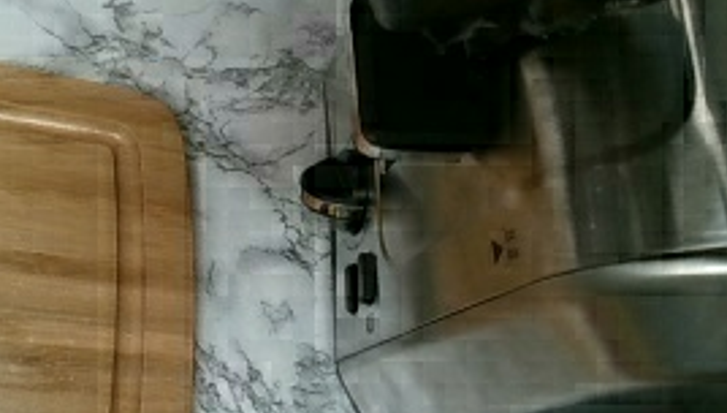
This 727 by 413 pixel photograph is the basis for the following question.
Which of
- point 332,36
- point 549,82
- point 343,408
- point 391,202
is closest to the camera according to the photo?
point 549,82

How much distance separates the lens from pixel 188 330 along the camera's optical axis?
0.921 feet

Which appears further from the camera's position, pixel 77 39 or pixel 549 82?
pixel 77 39

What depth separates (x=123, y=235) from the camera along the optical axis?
0.935 ft

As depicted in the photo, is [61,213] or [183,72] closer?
[61,213]

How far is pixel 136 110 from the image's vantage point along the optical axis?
296mm

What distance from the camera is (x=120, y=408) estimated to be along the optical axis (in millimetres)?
268

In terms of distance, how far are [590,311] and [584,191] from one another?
0.02 m

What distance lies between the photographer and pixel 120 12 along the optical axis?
32.7cm

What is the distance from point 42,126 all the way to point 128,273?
0.195 ft

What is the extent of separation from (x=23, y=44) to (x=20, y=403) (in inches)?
5.32

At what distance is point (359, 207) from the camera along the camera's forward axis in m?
0.27

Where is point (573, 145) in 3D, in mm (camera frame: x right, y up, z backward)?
(42, 12, -170)

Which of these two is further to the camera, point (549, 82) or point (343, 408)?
point (343, 408)

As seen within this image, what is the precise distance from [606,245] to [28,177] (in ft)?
0.65

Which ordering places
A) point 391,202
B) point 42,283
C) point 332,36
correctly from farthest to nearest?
point 332,36, point 42,283, point 391,202

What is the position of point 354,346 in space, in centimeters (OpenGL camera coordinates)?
(-0.3, -4.5, -27.0)

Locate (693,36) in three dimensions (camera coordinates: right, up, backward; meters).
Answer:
(0.062, 0.032, -0.163)

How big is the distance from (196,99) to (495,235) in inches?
6.93

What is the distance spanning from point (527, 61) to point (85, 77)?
0.20 meters

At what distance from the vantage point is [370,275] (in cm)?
25.7

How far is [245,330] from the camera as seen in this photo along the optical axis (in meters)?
0.31

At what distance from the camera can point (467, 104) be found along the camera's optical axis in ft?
0.60
